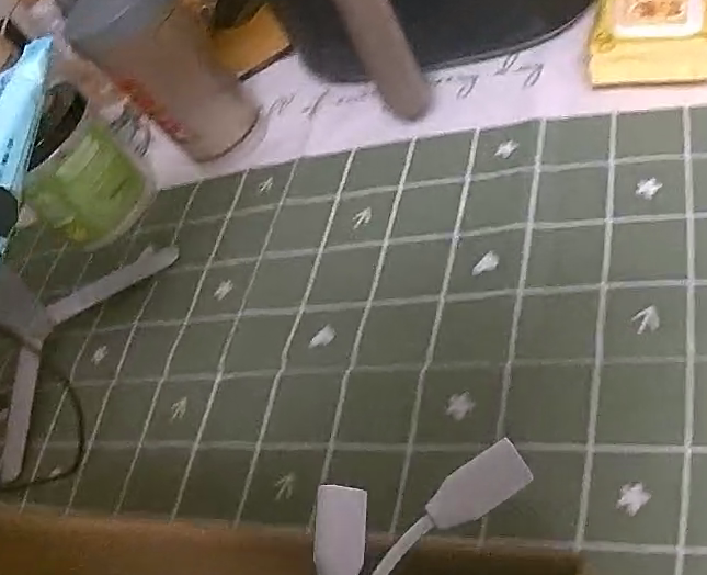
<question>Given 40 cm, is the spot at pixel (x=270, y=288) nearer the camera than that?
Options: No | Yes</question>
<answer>No</answer>
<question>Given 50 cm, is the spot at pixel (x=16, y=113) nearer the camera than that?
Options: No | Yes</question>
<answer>Yes</answer>
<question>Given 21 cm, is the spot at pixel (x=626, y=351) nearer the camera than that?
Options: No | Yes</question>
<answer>No</answer>
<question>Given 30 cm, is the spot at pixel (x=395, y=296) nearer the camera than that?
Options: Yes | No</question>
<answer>No</answer>
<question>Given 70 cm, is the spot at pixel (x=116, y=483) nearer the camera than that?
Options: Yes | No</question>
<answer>Yes</answer>
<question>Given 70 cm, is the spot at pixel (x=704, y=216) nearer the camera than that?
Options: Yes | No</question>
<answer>Yes</answer>
